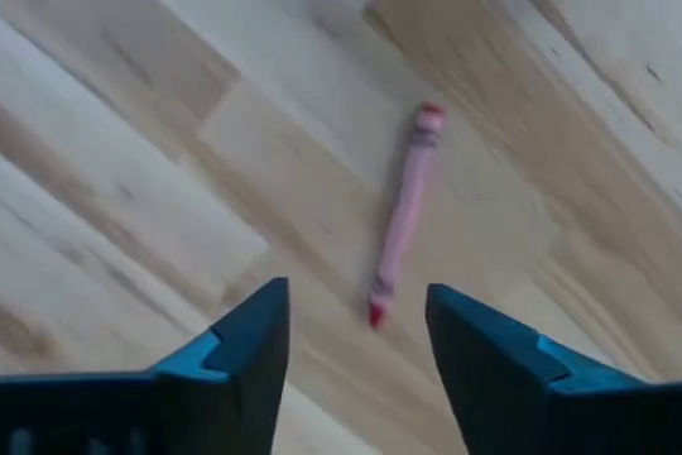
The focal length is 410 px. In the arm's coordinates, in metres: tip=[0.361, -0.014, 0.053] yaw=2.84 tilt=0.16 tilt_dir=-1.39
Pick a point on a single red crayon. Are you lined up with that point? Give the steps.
Single red crayon: at (404, 215)
Spot straight below the gripper: (368, 241)
Offset right in the image ~ 0.014 m
Offset up in the image ~ 0.011 m
Image right, in the arm's axes = (cos(yaw), sin(yaw)) = (cos(2.84), sin(2.84)) = (-0.955, 0.297)
Image up, in the arm's axes = (-sin(yaw), cos(yaw)) = (-0.297, -0.955)
Move = offset right * image right + offset up * image up = 0.014 * (-0.955, 0.297) + 0.011 * (-0.297, -0.955) = (-0.017, -0.006) m
Goal = tip + move = (0.361, -0.014) + (-0.017, -0.006) = (0.344, -0.020) m
Distance to move = sqrt((-0.017)**2 + (-0.006)**2) = 0.018 m
Lined up (within 0.02 m)? 0.018 < 0.02, so yes
